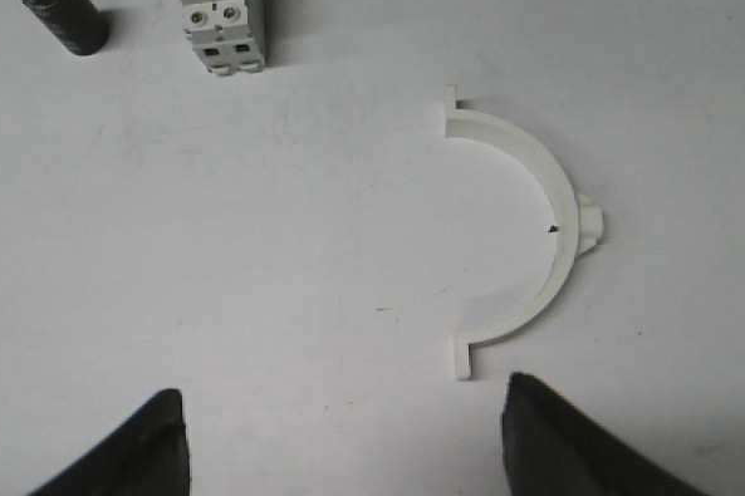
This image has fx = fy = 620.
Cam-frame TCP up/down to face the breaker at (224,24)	Up
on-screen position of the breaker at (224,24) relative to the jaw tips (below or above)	Above
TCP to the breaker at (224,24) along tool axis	25.3 centimetres
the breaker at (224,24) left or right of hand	Left
